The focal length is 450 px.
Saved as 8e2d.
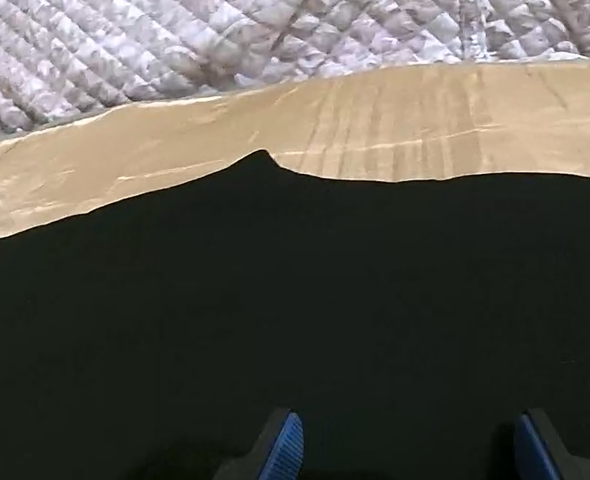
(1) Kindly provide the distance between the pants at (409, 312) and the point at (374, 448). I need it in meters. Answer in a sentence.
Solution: The Euclidean distance from the pants at (409, 312) to the point at (374, 448) measures 0.051 meters.
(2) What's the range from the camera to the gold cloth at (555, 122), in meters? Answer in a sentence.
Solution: From the viewpoint of this photo, the gold cloth at (555, 122) is 0.270 meters away.
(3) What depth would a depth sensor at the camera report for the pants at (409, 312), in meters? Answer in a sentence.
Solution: From the lens, the pants at (409, 312) are about 0.148 meters away.
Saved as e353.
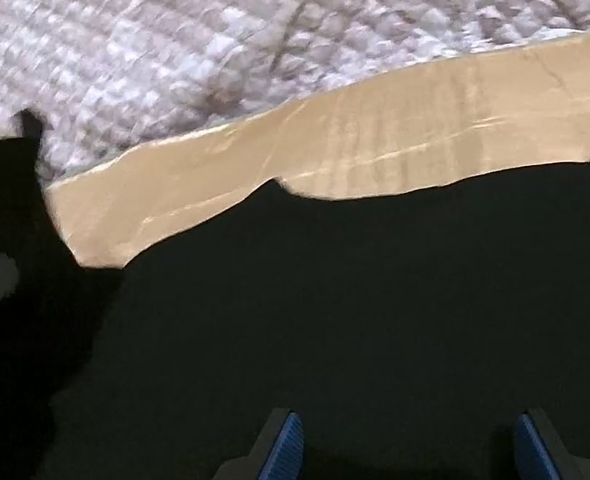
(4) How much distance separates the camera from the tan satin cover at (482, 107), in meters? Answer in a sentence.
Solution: Measured from the camera, the tan satin cover at (482, 107) is 0.298 meters away.
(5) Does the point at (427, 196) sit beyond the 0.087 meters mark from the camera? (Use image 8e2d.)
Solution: yes
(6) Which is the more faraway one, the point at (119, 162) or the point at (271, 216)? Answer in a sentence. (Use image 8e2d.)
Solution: Seen from the camera, of the point at (119, 162) and the point at (271, 216) the further one is the point at (119, 162).
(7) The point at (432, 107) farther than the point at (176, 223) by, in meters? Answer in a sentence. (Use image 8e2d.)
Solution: Measured from the camera, the point at (432, 107) sits behind the point at (176, 223) by 0.079 meters.
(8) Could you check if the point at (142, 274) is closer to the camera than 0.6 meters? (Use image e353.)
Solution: yes
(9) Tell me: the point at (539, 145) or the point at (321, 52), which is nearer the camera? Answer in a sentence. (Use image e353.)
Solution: Checking the point at (539, 145) against the point at (321, 52), the one with less depth is the point at (539, 145).
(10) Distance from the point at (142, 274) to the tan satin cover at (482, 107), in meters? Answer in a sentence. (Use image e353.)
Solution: distance from the tan satin cover at (482, 107) to the point at (142, 274) is roughly 0.261 meters
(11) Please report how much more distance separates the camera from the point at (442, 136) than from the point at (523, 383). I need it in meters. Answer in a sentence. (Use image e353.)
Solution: Seen from the camera, the point at (442, 136) lies further off than the point at (523, 383) by about 0.164 meters.
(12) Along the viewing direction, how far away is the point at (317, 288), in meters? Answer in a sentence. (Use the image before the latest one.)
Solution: The photo places the point at (317, 288) at a depth of 0.170 meters.
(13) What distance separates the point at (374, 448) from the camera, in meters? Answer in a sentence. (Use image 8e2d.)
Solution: The depth of the point at (374, 448) is 0.114 meters.
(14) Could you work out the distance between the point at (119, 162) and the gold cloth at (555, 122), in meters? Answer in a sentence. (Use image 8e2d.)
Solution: A straight line from the point at (119, 162) to the gold cloth at (555, 122) would be 0.355 meters long.
